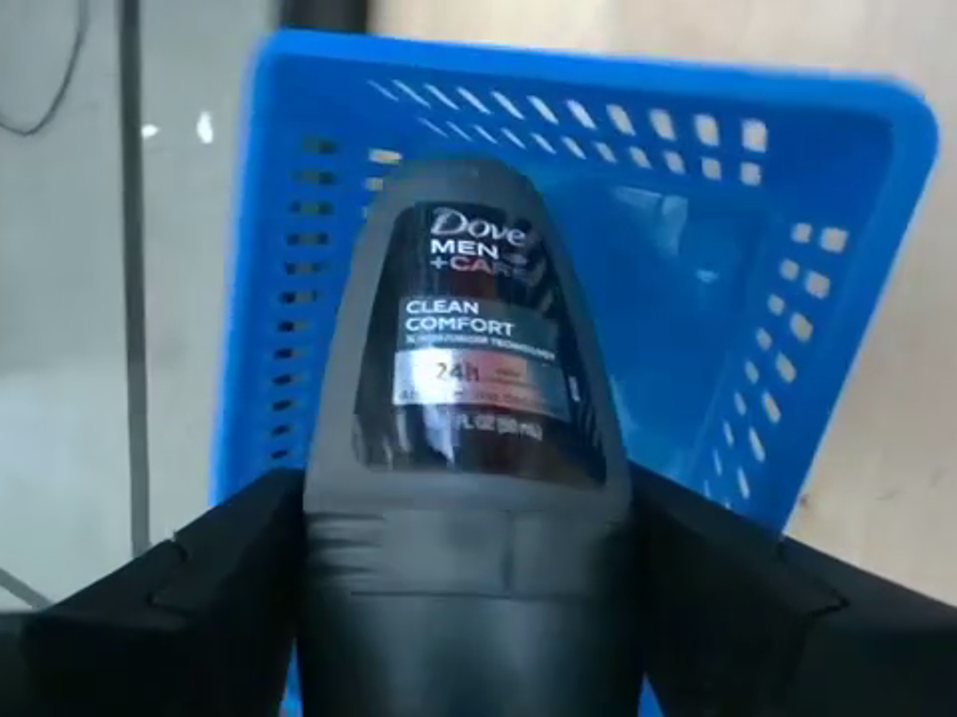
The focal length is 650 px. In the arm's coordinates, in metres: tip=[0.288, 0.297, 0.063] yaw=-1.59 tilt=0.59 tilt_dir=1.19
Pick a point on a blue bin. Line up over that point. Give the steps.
Blue bin: at (782, 222)
Going straight down, the gripper lands at: (447, 477)
Error right in the picture ≈ 0.045 m
Error up in the picture ≈ 0.044 m
Picture right, in the arm's axes = (cos(yaw), sin(yaw)) = (cos(-1.59), sin(-1.59)) = (-0.019, -1.000)
Picture up, in the arm's axes = (-sin(yaw), cos(yaw)) = (1.000, -0.019)
Move = error right × picture right + error up × picture up = 0.045 × (-0.019, -1.000) + 0.044 × (1.000, -0.019) = (0.043, -0.046) m
Goal = tip + move = (0.288, 0.297) + (0.043, -0.046) = (0.331, 0.251) m
Length of the move = √(0.043² + (-0.046)²) = 0.063 m
Lined up before moving (within 0.02 m)? 0.063 ≥ 0.02, so no
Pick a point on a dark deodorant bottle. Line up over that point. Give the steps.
Dark deodorant bottle: at (467, 369)
Going straight down, the gripper lands at: (447, 477)
Error right in the picture ≈ 0.012 m
Error up in the picture ≈ 0.021 m
Picture right, in the arm's axes = (cos(yaw), sin(yaw)) = (cos(-1.59), sin(-1.59)) = (-0.019, -1.000)
Picture up, in the arm's axes = (-sin(yaw), cos(yaw)) = (1.000, -0.019)
Move = error right × picture right + error up × picture up = 0.012 × (-0.019, -1.000) + 0.021 × (1.000, -0.019) = (0.021, -0.012) m
Goal = tip + move = (0.288, 0.297) + (0.021, -0.012) = (0.309, 0.285) m
Length of the move = √(0.021² + (-0.012)²) = 0.024 m
Lined up before moving (within 0.02 m)? 0.024 ≥ 0.02, so no
